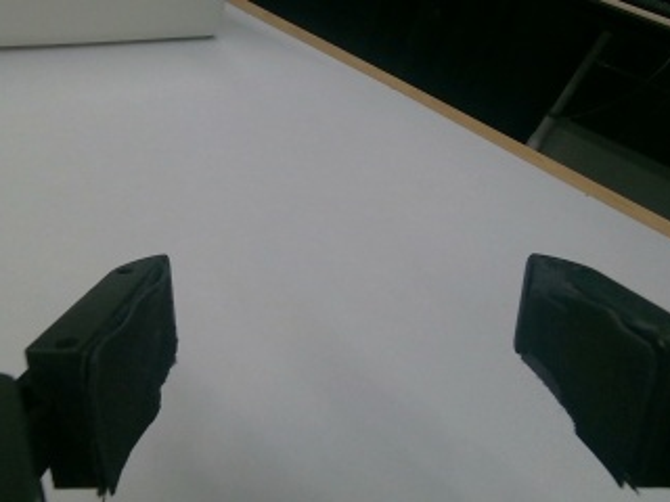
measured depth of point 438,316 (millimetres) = 221
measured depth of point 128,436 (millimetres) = 73
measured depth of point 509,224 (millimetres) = 310
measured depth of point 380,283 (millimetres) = 226
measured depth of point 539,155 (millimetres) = 481
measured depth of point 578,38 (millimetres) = 1466
